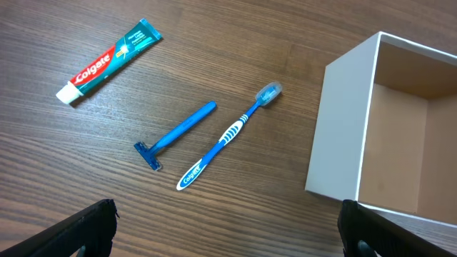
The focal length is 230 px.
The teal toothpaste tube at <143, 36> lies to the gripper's left.
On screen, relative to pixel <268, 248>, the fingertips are higher.
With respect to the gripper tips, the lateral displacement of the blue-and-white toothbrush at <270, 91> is 5.4 cm right.
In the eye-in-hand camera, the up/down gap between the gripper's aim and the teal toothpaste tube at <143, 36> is 4.9 cm up.
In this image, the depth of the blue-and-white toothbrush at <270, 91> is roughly 30.3 cm.
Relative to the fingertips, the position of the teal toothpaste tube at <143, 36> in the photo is higher.
